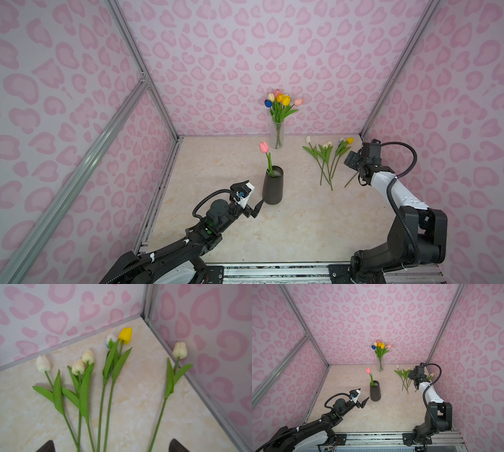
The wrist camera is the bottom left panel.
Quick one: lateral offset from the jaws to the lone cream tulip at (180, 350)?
right: 18.6 centimeters
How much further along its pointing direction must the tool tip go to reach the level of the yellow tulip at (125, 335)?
approx. 28.5 centimeters
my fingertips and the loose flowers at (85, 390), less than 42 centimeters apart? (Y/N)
Y
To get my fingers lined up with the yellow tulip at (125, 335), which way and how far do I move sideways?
right: 4.4 centimeters
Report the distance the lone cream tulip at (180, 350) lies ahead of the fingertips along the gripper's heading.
approx. 24.9 centimeters
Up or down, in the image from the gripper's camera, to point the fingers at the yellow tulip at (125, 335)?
up
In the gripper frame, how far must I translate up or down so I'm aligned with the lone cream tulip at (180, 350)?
up: 0.9 centimeters
